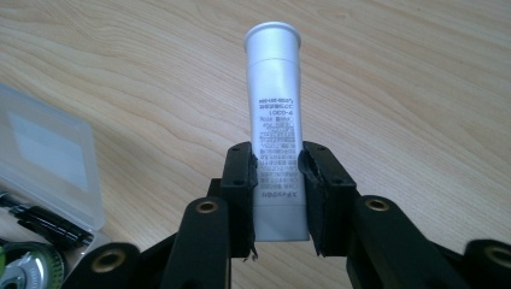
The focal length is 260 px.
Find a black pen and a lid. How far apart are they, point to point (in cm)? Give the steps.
Black pen: pixel (43, 222), depth ≈ 16.9 cm
Lid: pixel (48, 167), depth ≈ 19.2 cm
Difference across the image ≈ 3.7 cm
Depth difference = 19.2 - 16.9 = 2.3 cm
Total distance = sqrt(difference across the image^2 + depth difference^2) = sqrt(3.7^2 + 2.3^2) = 4.4 cm
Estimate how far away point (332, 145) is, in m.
0.193
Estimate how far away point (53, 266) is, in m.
0.155
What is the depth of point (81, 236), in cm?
16.5
